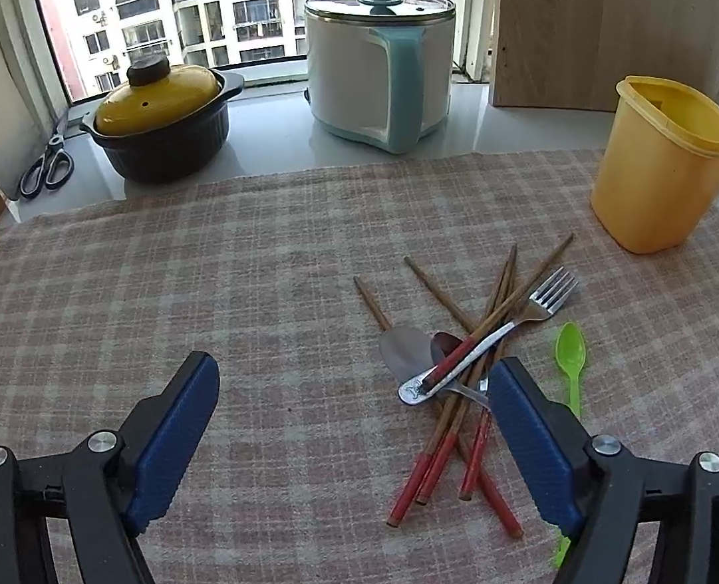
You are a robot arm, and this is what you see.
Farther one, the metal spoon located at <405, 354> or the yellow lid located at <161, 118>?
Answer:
yellow lid
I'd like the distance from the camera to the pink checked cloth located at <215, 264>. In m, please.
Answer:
0.33
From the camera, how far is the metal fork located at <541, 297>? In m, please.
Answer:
0.30
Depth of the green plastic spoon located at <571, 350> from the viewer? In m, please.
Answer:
0.27
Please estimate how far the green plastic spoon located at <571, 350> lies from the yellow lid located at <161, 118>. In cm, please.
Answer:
41
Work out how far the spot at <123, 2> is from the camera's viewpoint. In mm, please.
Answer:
409
